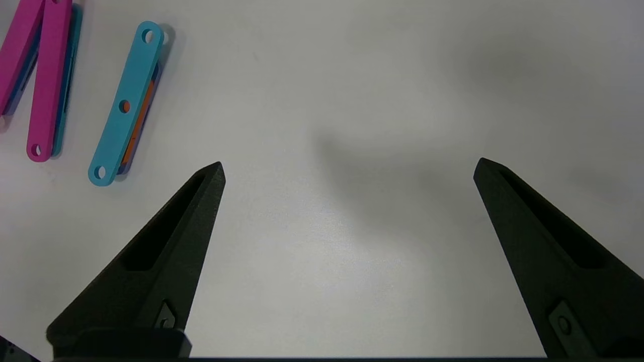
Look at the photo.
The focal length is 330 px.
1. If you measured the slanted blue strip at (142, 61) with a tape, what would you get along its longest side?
11.7 cm, roughly.
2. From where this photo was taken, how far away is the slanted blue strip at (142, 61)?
I'd say 21.9 cm.
